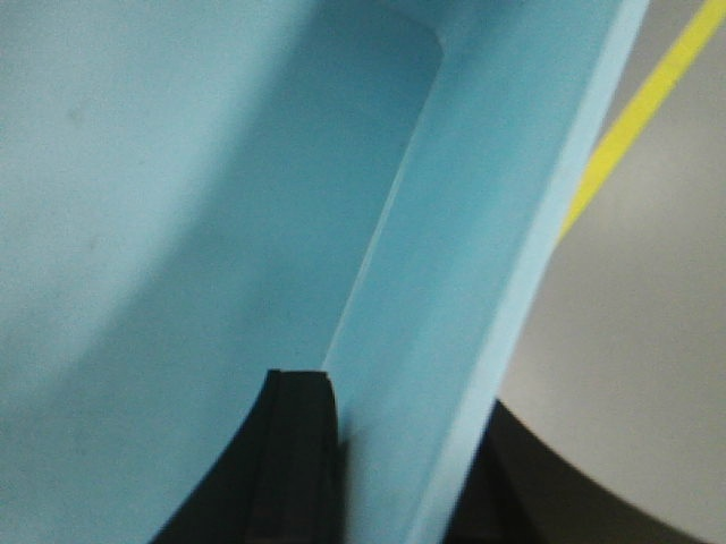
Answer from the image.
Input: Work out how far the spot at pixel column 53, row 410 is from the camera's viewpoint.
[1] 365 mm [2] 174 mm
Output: 2
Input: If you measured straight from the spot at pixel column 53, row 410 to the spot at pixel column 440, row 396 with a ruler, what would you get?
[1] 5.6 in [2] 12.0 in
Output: 1
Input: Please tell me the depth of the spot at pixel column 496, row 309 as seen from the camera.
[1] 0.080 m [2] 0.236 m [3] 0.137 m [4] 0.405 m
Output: 1
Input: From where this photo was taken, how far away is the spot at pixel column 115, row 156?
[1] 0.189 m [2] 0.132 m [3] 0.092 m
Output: 1
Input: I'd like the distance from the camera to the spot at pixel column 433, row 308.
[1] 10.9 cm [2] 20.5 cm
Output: 1
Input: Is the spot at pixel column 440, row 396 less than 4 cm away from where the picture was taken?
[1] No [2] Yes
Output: 1
